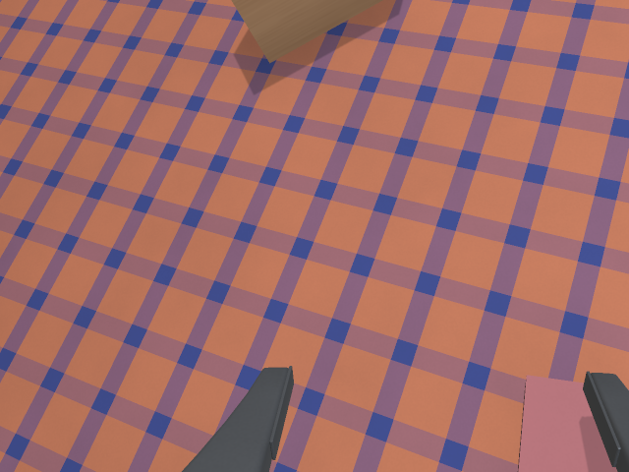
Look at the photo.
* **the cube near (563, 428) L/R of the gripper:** right
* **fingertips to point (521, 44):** 16.6 centimeters
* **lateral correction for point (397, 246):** left by 1.2 centimeters
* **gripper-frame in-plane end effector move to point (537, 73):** right by 4.8 centimeters, up by 4.7 centimeters
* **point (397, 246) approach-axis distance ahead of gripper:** 8.4 centimeters
